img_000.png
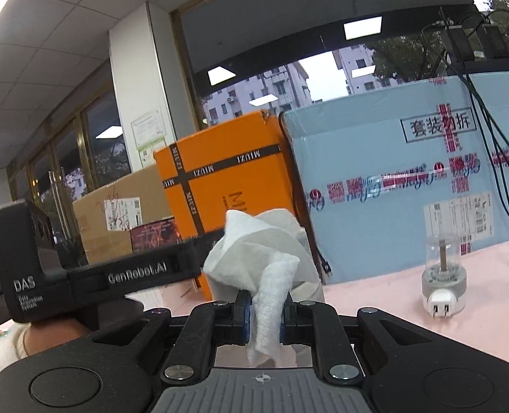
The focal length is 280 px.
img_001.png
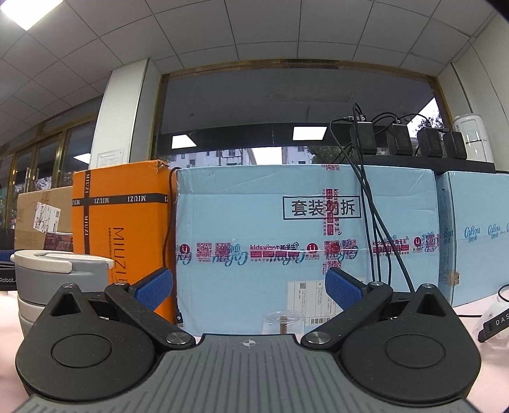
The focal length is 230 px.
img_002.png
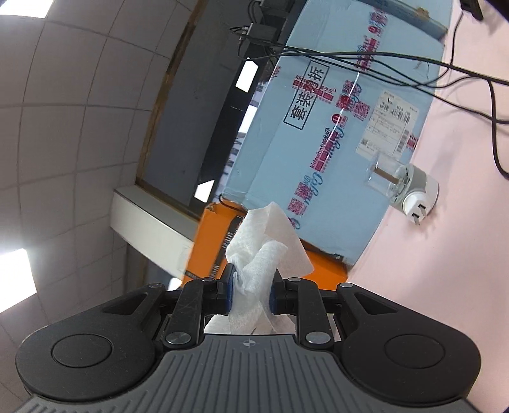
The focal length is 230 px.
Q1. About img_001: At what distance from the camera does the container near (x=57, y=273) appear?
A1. 0.115 m.

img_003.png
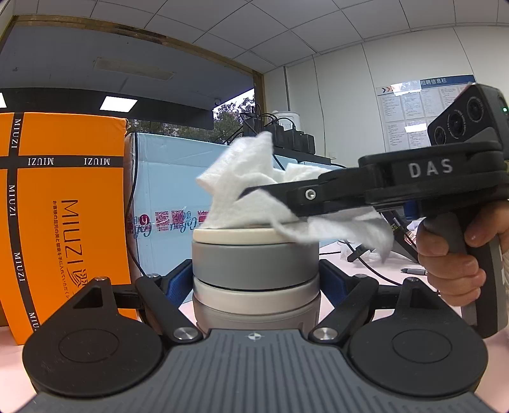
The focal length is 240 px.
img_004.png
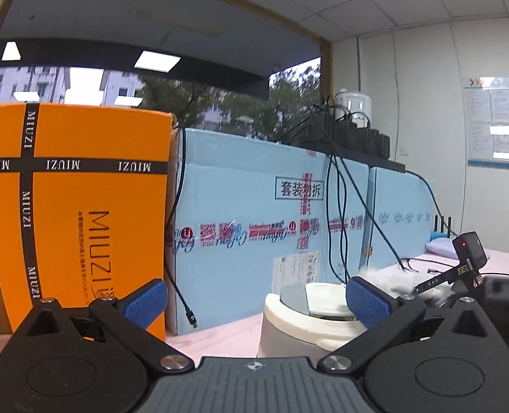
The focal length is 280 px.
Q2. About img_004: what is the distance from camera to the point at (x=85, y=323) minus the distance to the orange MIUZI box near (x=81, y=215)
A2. -0.173 m.

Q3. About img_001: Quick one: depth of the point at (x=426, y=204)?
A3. 0.362 m.

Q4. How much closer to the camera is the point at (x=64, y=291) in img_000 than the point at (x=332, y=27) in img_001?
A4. 1.506 m.

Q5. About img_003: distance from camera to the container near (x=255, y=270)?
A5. 0.100 m.

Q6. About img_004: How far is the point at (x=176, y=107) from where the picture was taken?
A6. 3.810 m.

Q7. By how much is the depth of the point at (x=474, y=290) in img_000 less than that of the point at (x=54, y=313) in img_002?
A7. 1.715 m.

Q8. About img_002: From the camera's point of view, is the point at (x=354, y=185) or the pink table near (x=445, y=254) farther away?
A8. The point at (x=354, y=185).

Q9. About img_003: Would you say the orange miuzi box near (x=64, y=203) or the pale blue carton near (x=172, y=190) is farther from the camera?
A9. The pale blue carton.

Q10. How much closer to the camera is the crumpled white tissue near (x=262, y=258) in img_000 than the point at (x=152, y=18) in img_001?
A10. 1.345 m.

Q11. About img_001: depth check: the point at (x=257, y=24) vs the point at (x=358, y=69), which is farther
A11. The point at (x=358, y=69).

